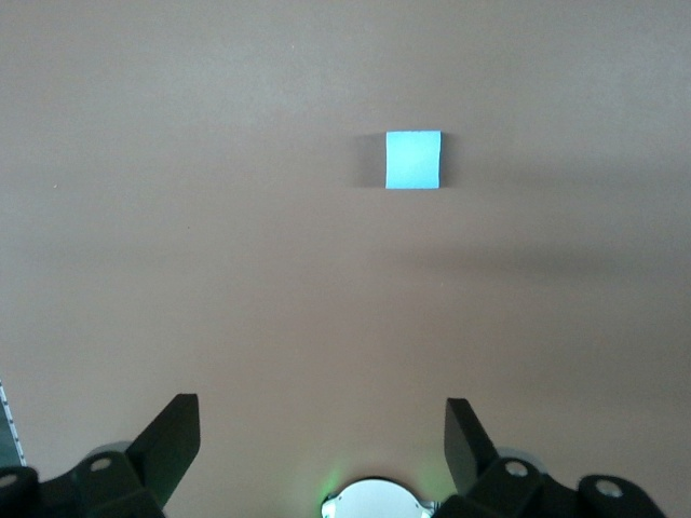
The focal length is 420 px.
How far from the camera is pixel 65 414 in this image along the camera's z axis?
2.334 feet

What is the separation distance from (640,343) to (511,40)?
42.0 centimetres

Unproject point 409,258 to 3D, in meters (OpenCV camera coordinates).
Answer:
(0.080, -0.007, 0.552)

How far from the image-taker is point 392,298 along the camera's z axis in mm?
572

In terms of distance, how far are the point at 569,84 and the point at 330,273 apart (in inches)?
14.28

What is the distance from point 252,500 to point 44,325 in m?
0.448

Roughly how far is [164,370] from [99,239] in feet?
0.732

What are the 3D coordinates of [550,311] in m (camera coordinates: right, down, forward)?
(0.267, 0.063, 0.552)

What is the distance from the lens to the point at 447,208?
52.6 cm

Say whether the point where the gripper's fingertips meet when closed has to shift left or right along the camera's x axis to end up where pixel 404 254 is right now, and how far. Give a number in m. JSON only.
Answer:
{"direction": "right", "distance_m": 0.083}

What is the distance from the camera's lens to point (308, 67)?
19.42 inches

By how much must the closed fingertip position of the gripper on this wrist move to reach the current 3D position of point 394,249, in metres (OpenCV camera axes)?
(0.070, -0.080, 0.387)

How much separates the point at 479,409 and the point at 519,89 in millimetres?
435

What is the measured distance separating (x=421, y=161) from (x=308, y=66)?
18.0 cm

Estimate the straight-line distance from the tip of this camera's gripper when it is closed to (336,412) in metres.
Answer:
0.507

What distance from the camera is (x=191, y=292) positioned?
607 millimetres

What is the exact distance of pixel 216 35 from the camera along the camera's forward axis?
1.620 feet

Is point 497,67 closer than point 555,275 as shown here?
Yes

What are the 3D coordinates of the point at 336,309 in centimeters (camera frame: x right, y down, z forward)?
(-1.8, 6.4, 58.8)

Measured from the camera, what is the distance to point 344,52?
1.586 feet

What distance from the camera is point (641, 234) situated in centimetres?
50.7

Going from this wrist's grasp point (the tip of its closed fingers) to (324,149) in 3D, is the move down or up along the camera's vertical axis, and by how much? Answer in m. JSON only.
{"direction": "up", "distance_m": 0.204}

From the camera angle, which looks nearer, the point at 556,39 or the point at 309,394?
the point at 556,39

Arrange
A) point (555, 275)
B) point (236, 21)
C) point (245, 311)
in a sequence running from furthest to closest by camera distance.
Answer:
1. point (245, 311)
2. point (555, 275)
3. point (236, 21)

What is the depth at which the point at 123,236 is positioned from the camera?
0.592 m

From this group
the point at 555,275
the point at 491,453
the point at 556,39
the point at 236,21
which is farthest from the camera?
the point at 555,275

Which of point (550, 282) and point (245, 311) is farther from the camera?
point (245, 311)
